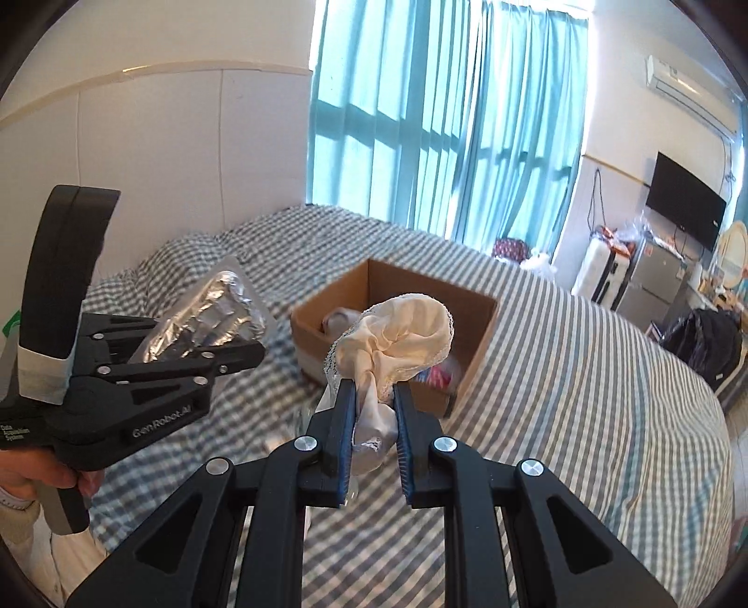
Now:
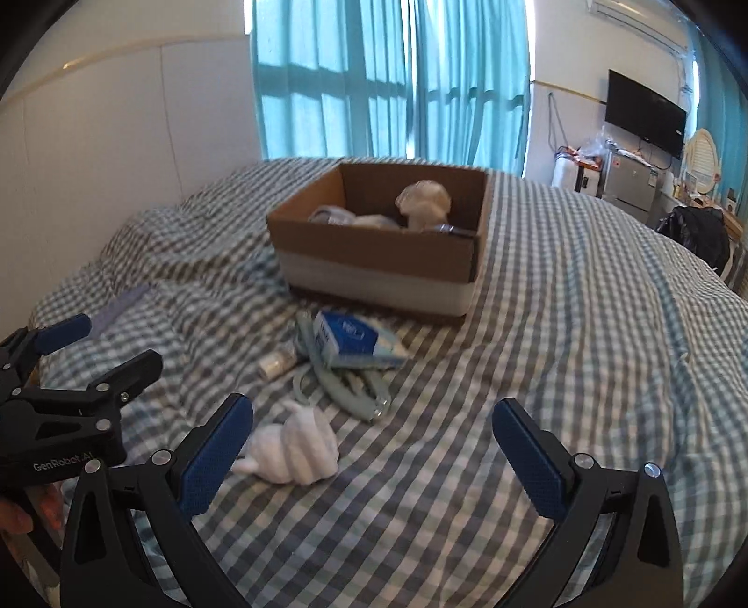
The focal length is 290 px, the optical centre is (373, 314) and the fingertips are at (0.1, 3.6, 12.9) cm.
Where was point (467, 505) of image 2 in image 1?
[386, 581]
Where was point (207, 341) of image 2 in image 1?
[225, 404]
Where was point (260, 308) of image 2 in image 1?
[273, 386]
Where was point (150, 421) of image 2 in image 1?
[172, 460]
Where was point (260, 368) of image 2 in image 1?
[265, 444]
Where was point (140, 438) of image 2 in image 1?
[163, 473]
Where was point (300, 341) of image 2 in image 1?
[301, 431]
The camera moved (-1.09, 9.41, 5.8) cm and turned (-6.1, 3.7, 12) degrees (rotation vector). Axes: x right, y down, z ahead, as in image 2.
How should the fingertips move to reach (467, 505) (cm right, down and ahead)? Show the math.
In image 1: (386, 581)
Lens distortion: too large to triangulate
Depth by eye: about 14.2 cm
Right of the camera: about 5.8 cm
Down from the camera: about 11.6 cm
Offset = (right, down, depth) - fingertips = (5.8, 11.6, 14.2) - (0.1, 3.6, 12.9) = (5.7, 8.0, 1.3) cm
Would the fingertips close on that exact spot? no
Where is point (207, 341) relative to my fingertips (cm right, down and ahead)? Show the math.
In image 1: (225, 404)
Lens distortion: too large to triangulate
Depth by eye: about 27.8 cm
Right of the camera: about -18.2 cm
Down from the camera: about 2.9 cm
Offset = (right, down, depth) - fingertips = (-18.2, 2.9, 27.8) - (0.1, 3.6, 12.9) = (-18.3, -0.7, 14.9) cm
Would the fingertips close on that exact spot? no
